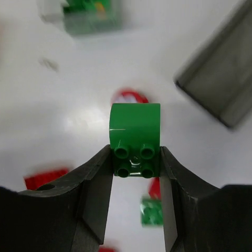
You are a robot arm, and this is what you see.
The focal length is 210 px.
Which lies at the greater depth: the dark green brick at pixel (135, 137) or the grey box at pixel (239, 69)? The grey box.
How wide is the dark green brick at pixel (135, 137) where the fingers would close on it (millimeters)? About 31 millimeters.
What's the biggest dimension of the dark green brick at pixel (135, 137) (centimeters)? About 5.0 centimeters.
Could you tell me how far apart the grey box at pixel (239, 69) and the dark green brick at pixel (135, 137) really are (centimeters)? About 20.3 centimeters.
